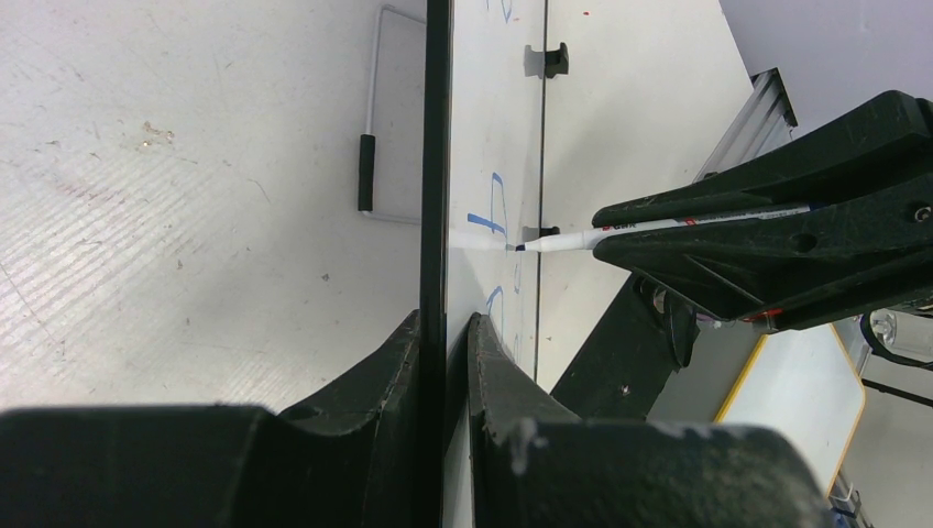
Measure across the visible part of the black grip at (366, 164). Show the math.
Actual span ≈ 5.3 cm
Opposite edges: (365, 210), (367, 135)
Span in the image = √((367 - 365)² + (210 - 135)²) = 75 px
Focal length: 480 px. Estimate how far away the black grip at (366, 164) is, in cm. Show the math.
Distance from the camera = focal length · actual span / span in the image = 480 · 5.3 / 75 = 33.9 cm
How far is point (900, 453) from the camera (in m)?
2.08
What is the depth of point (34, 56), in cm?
23.6
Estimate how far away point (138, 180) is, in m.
0.26
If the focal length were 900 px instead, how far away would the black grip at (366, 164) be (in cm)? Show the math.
Distance from the camera = focal length · actual span / span in the image = 900 · 5.3 / 75 = 63.6 cm
